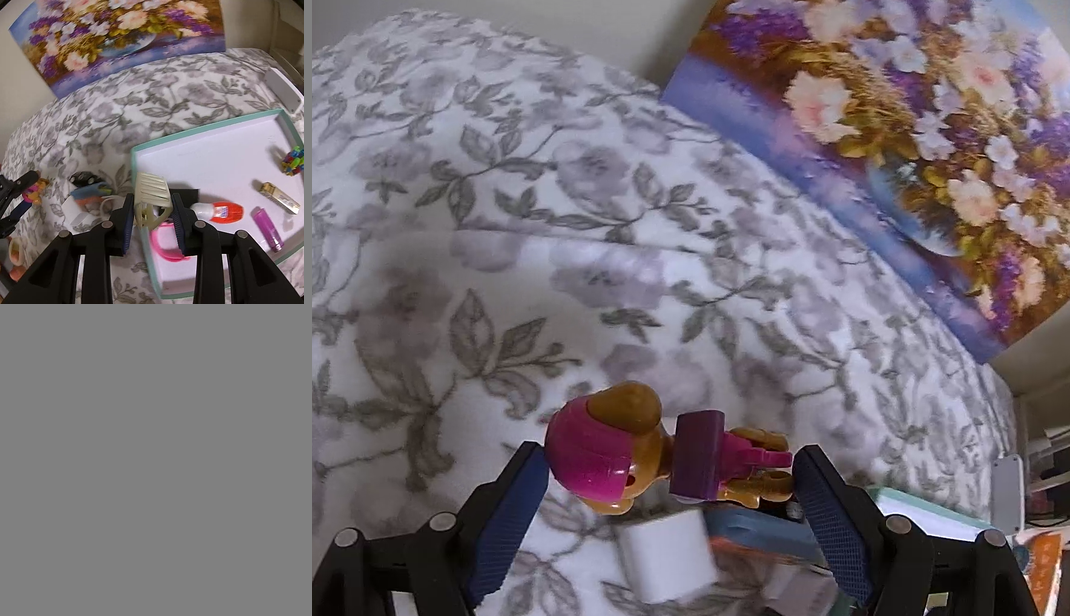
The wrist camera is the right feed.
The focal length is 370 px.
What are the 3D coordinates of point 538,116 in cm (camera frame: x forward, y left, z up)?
(28.7, 13.4, 17.8)

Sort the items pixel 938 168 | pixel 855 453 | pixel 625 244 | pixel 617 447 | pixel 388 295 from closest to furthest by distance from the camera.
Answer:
1. pixel 617 447
2. pixel 388 295
3. pixel 625 244
4. pixel 855 453
5. pixel 938 168

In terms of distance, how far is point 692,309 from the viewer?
0.833 feet

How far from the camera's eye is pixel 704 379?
234 millimetres

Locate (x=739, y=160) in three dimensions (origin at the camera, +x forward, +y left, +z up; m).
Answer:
(0.375, -0.052, 0.159)

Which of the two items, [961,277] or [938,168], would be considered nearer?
[938,168]

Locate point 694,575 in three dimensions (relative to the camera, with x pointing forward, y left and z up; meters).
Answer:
(0.149, -0.004, -0.130)

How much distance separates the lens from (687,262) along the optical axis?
259 millimetres

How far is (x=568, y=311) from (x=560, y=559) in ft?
0.467

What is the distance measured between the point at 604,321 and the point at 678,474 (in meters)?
0.137

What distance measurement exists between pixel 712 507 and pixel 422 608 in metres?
0.158

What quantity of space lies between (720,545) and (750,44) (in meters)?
0.429

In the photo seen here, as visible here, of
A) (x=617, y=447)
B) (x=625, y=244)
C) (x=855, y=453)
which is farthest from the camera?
(x=855, y=453)

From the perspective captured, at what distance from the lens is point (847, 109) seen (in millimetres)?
328

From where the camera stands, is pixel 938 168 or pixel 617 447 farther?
pixel 938 168

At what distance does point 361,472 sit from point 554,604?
12.2 centimetres

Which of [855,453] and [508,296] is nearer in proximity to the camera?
[508,296]

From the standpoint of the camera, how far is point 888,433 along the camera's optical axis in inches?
11.32

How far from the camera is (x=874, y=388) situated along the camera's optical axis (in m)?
0.305

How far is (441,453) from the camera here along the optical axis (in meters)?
0.145

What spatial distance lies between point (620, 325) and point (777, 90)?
30.1 centimetres

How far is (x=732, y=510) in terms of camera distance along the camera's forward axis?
165 mm

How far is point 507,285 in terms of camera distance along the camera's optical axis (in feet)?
0.674
